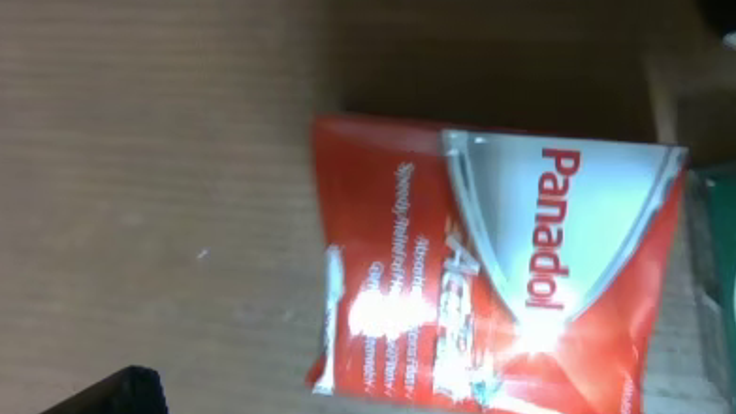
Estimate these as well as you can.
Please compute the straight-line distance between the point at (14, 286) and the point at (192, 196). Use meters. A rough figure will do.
0.07 m
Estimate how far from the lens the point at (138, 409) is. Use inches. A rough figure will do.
4 in
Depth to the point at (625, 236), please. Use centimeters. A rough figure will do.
13 cm
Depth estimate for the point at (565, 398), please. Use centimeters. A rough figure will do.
14 cm
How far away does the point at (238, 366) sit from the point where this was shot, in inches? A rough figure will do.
8 in
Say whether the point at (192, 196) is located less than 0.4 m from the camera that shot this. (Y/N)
Y
